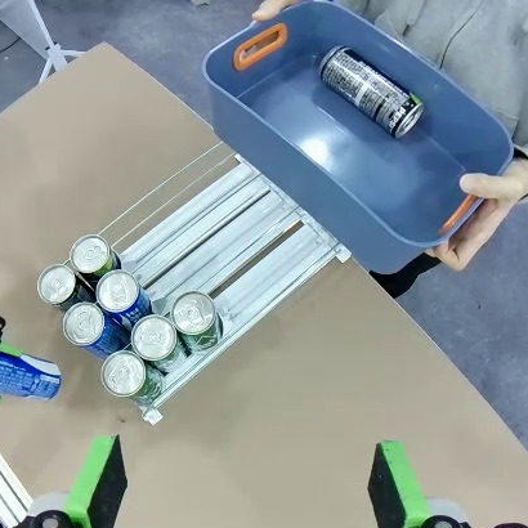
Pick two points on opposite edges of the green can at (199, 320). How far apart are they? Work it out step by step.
Actual span ~ 4.6 cm
Opposite edges: (180, 330), (216, 312)
Span in the image = sqrt((216 - 180)**2 + (330 - 312)**2) = 40 px
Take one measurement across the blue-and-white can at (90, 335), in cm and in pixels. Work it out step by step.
Actual span ~ 4.6 cm
Opposite edges: (82, 346), (107, 315)
Span in the image = sqrt((107 - 82)**2 + (346 - 315)**2) = 40 px
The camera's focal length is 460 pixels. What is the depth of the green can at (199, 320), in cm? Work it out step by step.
Depth = focal length * actual span / span in the image = 460 * 4.6 / 40 = 52.9 cm
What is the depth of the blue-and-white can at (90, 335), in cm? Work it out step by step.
Depth = focal length * actual span / span in the image = 460 * 4.6 / 40 = 52.9 cm
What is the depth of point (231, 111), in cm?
43.0
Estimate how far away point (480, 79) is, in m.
0.45
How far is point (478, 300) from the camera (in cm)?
162.4
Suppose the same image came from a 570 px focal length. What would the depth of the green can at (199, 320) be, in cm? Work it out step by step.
Depth = focal length * actual span / span in the image = 570 * 4.6 / 40 = 65.5 cm
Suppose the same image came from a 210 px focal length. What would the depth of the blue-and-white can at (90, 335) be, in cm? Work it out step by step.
Depth = focal length * actual span / span in the image = 210 * 4.6 / 40 = 24.1 cm
